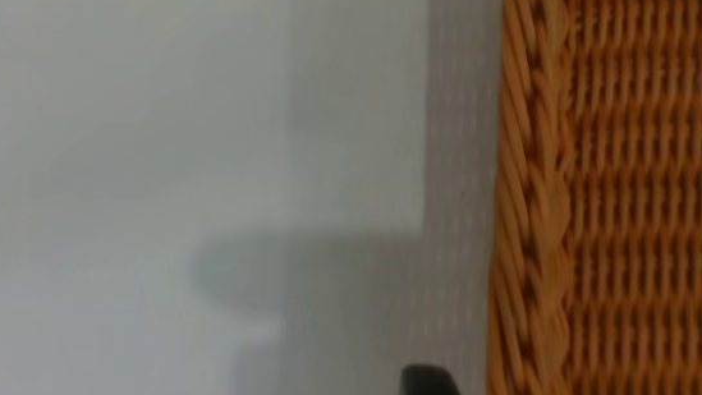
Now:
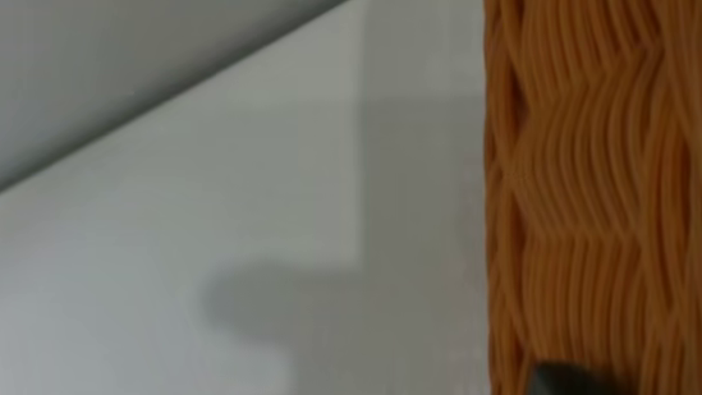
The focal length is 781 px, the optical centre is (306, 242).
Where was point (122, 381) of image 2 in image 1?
[52, 143]
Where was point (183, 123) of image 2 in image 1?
out of view
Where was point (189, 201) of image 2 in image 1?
out of view
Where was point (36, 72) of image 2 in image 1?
out of view
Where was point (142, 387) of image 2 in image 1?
[73, 151]
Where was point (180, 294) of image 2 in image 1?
[118, 58]
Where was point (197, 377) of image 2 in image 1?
[131, 144]
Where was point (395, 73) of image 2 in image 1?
out of view
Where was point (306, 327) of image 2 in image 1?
[248, 100]
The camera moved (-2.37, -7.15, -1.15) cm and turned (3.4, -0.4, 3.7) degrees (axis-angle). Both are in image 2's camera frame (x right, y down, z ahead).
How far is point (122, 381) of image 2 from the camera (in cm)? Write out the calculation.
Match in image 1: (52, 143)
Lens distortion: small
Corrected for the turn = (52, 143) rotated by (-3.4, 0.4, -3.7) degrees = (55, 206)
Shift in y = 206 − 381 = -175 px
Pixels from centre = 206 − 242 = -36 px
Depth = (focal length × move down − pixels from centre × move ahead) / shift = (781 × (-7.15) − (-36) × (-1.15)) / (-175) = (-5584.15 − 41.4) / (-175) = -5625.55 / (-175) = 32.1 cm
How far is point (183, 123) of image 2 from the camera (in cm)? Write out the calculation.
Match in image 1: out of view, so can't triangulate
Depth ≈ 33.9 cm
